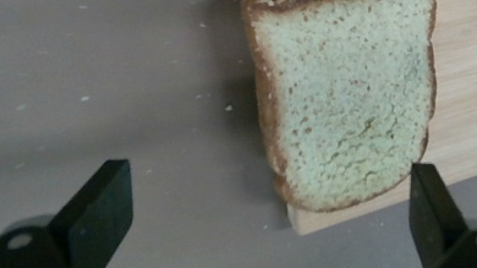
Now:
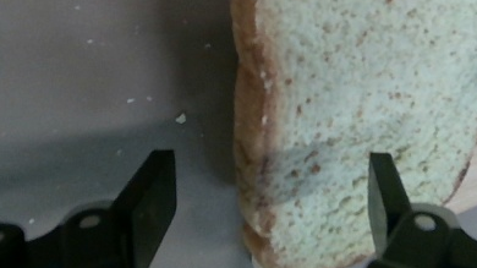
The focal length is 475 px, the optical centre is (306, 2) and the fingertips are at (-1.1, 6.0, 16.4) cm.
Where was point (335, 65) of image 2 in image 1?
[308, 63]
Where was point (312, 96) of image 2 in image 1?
[297, 81]
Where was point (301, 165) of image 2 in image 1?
[298, 127]
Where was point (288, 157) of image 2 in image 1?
[289, 121]
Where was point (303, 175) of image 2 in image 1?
[301, 133]
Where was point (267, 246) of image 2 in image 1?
[284, 183]
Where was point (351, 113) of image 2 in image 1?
[325, 93]
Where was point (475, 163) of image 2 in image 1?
[448, 142]
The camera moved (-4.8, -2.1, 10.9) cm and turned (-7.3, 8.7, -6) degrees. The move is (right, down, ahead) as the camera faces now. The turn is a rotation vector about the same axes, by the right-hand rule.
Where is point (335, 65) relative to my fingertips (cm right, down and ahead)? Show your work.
Same point in image 1: (308, 63)
Lens distortion: small
Without the rotation = (308, 63) rotated by (7.3, -8.7, 6) degrees = (232, -1)
Shift in x = 232 - 335 = -103 px
Pixels from centre = 232 - 306 = -74 px
Depth = (focal length * move right - pixels from centre * move ahead) / shift = (475 * (-4.8) - (-74) * 10.9) / (-103) = (-2280 - (-806.6)) / (-103) = -1473.4 / (-103) = 14.3 cm
Right of the camera = (x - centre x) * depth / focal length = (335 - 306) * 14.3 / 475 = 0.9 cm
Down from the camera = (y - centre y) * depth / focal length = (65 - 2) * 14.3 / 475 = 1.9 cm
From the fingertips = (right, down, depth) - fingertips = (0.9, 1.9, 14.3) - (-1.1, 6.0, 16.4) = (2.0, -4.1, -2.1) cm
If I closed now, would that point be between the fingertips? no
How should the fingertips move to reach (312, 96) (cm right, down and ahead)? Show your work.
Same point in image 1: (297, 81)
Lens distortion: small
Without the rotation = (297, 81) rotated by (7.3, -8.7, 6) degrees = (220, 15)
Shift in x = 220 - 312 = -92 px
Pixels from centre = 220 - 306 = -86 px
Depth = (focal length * move right - pixels from centre * move ahead) / shift = (475 * (-4.8) - (-86) * 10.9) / (-92) = (-2280 - (-937.4)) / (-92) = -1342.6 / (-92) = 14.6 cm
Right of the camera = (x - centre x) * depth / focal length = (312 - 306) * 14.6 / 475 = 0.2 cm
Down from the camera = (y - centre y) * depth / focal length = (96 - 2) * 14.6 / 475 = 2.9 cm
From the fingertips = (right, down, depth) - fingertips = (0.2, 2.9, 14.6) - (-1.1, 6.0, 16.4) = (1.3, -3.1, -1.8) cm
If I closed now, would that point be between the fingertips? no
